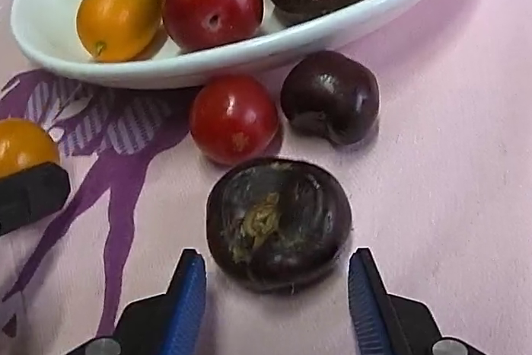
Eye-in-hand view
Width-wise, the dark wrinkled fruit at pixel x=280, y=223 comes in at 0.039 m.
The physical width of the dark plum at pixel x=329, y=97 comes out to 0.032 m.
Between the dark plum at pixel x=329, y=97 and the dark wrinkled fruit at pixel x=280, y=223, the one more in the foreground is the dark wrinkled fruit.
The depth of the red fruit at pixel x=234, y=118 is 0.146 m.
